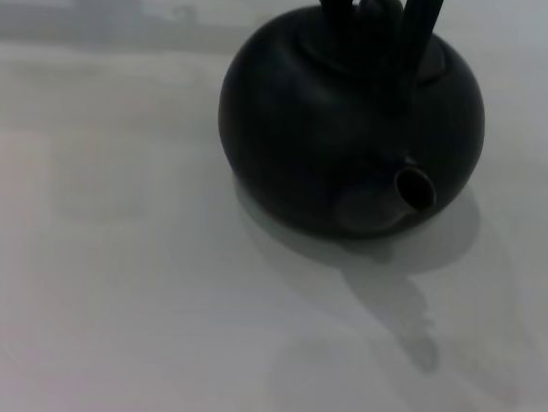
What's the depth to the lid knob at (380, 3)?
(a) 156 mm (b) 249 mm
b
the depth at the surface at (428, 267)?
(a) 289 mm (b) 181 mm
a
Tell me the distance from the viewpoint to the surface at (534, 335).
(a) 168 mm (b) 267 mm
b
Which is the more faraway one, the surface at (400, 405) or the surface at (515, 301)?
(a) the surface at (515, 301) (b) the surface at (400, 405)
a
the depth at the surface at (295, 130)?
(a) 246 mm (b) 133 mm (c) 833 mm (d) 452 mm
a
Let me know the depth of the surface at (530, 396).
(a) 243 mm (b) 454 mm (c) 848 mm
a
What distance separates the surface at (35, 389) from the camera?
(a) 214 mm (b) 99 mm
a
